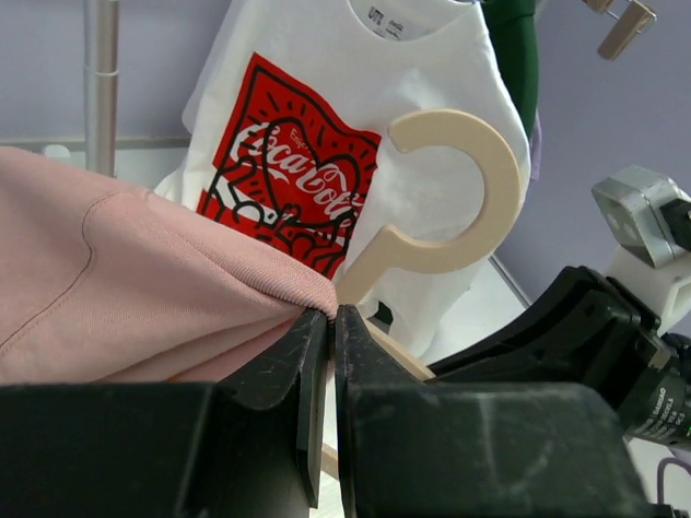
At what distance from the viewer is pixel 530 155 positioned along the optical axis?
411 mm

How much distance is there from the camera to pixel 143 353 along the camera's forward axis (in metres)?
0.160

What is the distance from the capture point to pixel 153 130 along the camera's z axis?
67.4 cm

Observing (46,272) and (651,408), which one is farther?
(651,408)

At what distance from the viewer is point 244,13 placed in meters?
0.502

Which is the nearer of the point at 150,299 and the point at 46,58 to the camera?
the point at 150,299

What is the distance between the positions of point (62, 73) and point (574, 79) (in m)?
0.734

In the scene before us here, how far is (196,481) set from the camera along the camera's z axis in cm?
3.5

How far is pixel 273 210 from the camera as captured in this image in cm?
57.3

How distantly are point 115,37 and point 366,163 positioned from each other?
0.272 m

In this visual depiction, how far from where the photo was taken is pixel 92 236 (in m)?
0.163

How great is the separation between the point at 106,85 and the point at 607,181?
0.357 meters

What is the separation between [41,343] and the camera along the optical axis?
163 mm

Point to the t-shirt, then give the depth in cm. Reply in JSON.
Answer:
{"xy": [128, 275], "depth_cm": 16.1}

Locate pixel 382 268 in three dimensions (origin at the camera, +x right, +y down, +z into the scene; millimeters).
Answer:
(18, 5, 211)

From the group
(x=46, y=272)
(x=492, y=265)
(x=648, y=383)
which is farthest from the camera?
(x=492, y=265)

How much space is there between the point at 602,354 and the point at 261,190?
0.465m

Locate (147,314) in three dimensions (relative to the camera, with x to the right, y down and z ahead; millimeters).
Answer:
(-74, 21, 159)
